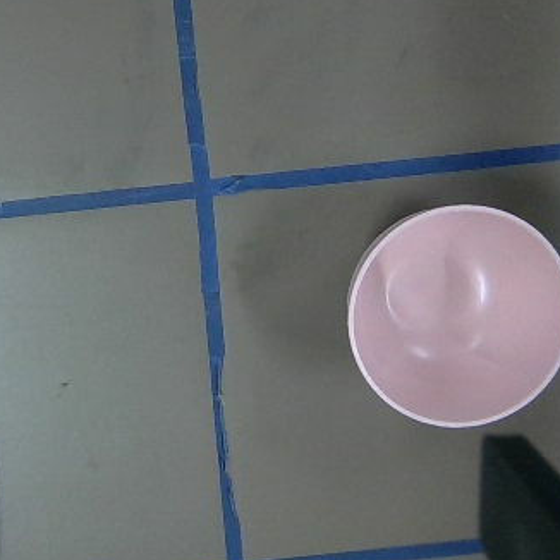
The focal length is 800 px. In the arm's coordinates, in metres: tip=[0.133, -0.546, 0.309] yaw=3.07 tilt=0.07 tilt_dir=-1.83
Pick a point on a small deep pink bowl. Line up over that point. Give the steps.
Small deep pink bowl: pixel (459, 313)
Going straight down, the gripper lands at: (192, 249)
Offset right in the picture ≈ 0.157 m
Offset up in the picture ≈ -0.043 m
Picture right, in the arm's axes = (cos(yaw), sin(yaw)) = (cos(3.07), sin(3.07)) = (-0.997, 0.072)
Picture up, in the arm's axes = (-sin(yaw), cos(yaw)) = (-0.072, -0.997)
Move = offset right × picture right + offset up × picture up = 0.157 × (-0.997, 0.072) + (-0.043) × (-0.072, -0.997) = (-0.153, 0.054) m
Goal = tip + move = (0.133, -0.546) + (-0.153, 0.054) = (-0.020, -0.492) m
Length of the move = √((-0.153)² + 0.054²) = 0.162 m
Lined up before moving (within 0.02 m)? 0.162 ≥ 0.02, so no
